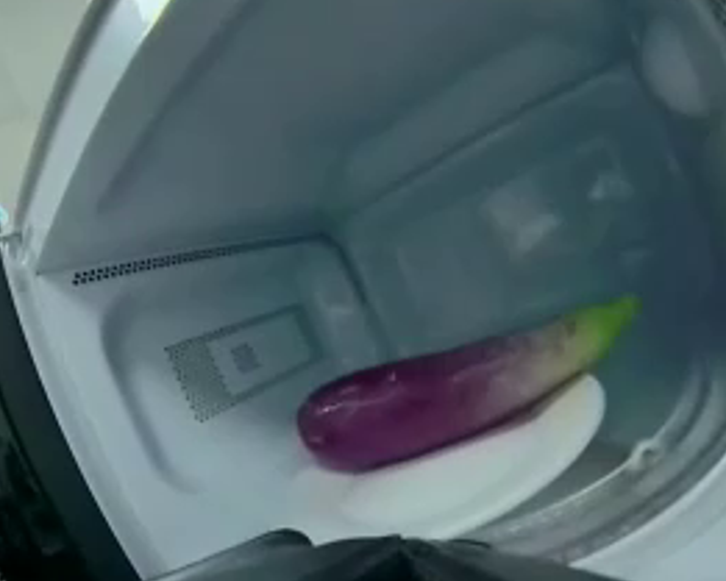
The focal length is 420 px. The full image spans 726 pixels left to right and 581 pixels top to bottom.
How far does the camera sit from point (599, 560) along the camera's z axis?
0.088 m

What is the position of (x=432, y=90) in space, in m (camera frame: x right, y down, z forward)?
(0.037, -0.111, 0.220)

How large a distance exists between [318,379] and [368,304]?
8.5 centimetres

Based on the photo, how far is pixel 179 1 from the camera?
0.292ft

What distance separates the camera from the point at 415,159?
0.308 metres

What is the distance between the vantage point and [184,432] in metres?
0.235

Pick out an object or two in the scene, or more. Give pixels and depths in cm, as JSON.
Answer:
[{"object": "white plate", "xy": [465, 471], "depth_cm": 14.6}, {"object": "purple eggplant", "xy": [460, 393], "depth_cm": 15.7}]

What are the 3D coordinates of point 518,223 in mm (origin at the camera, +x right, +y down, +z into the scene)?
(115, -51, 299)

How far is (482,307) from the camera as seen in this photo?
13.08 inches

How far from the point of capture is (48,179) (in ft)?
0.489

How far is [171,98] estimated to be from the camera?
0.404 ft

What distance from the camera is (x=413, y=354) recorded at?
37.5 centimetres

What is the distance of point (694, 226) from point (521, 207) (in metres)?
0.119

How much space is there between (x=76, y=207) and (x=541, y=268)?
0.937 ft

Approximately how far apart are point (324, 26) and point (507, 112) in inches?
7.35

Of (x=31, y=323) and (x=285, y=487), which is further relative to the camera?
(x=285, y=487)

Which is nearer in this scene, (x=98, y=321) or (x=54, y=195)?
(x=54, y=195)

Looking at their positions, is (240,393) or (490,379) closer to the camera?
(490,379)
